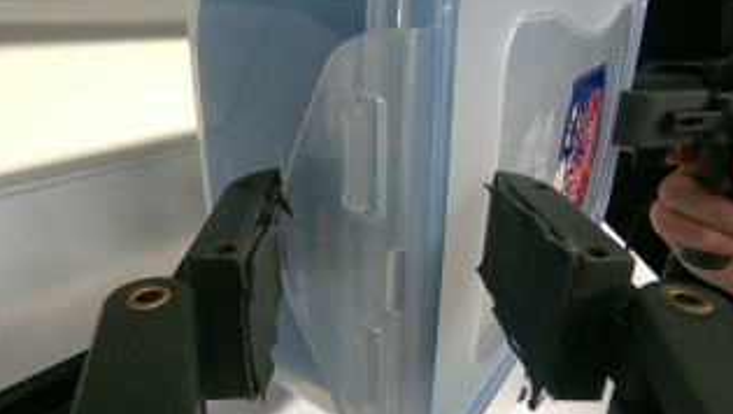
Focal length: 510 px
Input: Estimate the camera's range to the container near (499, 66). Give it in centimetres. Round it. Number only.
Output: 12
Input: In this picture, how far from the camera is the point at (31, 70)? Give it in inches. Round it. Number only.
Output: 10
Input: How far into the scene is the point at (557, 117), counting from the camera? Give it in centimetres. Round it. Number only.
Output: 19
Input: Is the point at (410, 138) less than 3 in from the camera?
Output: No.
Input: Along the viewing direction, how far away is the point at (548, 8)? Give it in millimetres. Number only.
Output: 152
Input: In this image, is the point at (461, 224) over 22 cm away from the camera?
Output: No.
